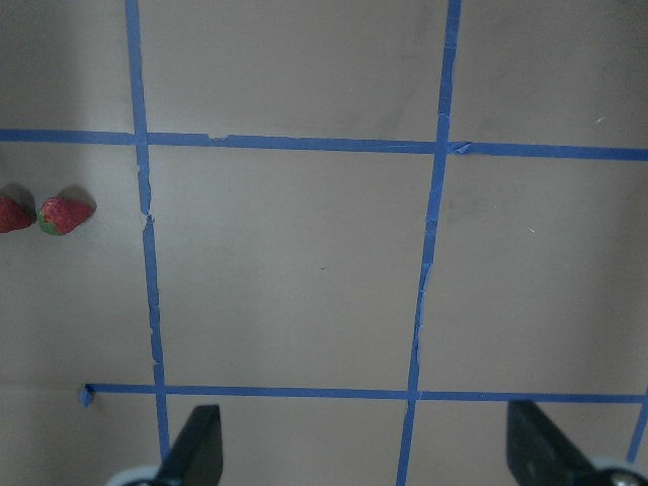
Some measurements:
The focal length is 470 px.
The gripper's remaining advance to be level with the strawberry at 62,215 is 21.5 centimetres.
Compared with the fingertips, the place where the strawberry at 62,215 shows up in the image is higher.
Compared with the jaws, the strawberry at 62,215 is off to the left.
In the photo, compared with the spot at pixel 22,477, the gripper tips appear higher.
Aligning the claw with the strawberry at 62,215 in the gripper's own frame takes 22.2 centimetres to the left and 5.9 centimetres up.
